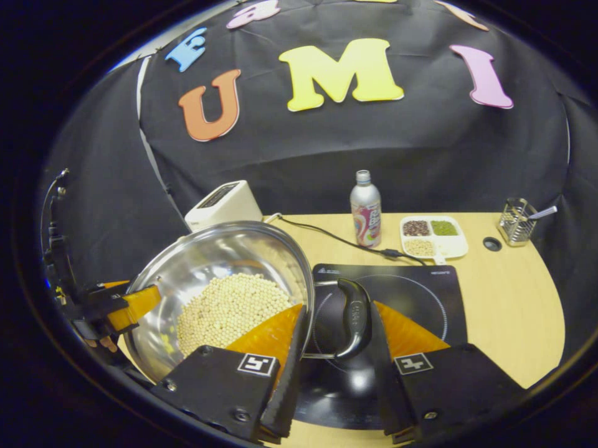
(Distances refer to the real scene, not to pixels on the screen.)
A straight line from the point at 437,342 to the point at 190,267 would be 11.5 in long.
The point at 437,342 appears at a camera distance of 2.5 in.
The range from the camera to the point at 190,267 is 9.9 in.
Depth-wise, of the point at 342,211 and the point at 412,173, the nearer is the point at 412,173.
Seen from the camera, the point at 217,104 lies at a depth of 22.8 in.
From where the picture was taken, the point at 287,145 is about 25.0 in away.
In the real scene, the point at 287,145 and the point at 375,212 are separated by 16.4 in, point to point.
